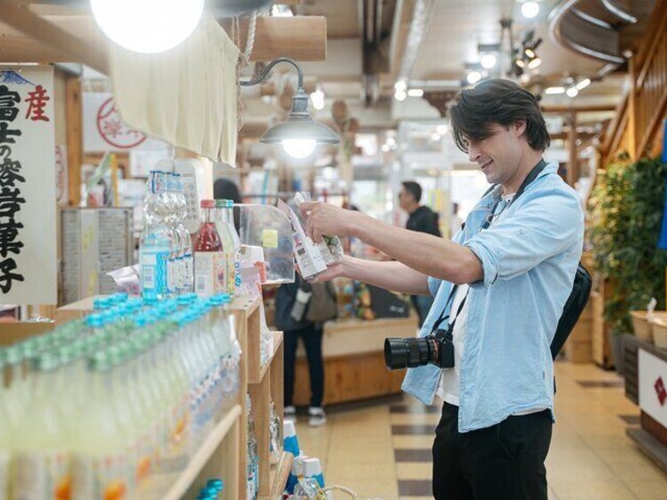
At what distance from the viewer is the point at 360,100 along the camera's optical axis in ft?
54.6

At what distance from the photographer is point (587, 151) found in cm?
1437

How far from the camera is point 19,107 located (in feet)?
9.10

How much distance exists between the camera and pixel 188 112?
1912mm

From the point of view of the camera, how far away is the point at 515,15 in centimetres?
758

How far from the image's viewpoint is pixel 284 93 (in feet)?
24.7

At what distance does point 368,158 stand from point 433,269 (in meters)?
18.0

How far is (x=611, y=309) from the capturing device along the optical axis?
302 inches

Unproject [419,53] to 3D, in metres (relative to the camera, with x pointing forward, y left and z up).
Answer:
(9.49, -1.05, 2.40)

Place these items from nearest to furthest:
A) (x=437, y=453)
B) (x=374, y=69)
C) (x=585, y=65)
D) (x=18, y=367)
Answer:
(x=18, y=367)
(x=437, y=453)
(x=585, y=65)
(x=374, y=69)

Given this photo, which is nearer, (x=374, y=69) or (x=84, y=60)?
(x=84, y=60)

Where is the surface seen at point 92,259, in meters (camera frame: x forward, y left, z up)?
(4.52, 1.40, -0.06)

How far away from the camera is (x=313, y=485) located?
3.04m

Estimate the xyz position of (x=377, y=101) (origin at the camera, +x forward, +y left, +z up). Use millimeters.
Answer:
(16578, -946, 3178)

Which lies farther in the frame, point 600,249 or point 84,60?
point 600,249

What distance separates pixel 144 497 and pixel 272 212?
5.25 ft

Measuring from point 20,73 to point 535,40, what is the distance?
20.4 feet

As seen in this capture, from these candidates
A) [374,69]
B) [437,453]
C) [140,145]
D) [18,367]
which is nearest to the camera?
[18,367]

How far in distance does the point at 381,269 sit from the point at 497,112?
0.75m

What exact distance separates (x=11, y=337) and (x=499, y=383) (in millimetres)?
1374

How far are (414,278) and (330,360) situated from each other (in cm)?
391

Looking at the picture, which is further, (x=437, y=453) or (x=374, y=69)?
(x=374, y=69)

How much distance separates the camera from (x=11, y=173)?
274cm
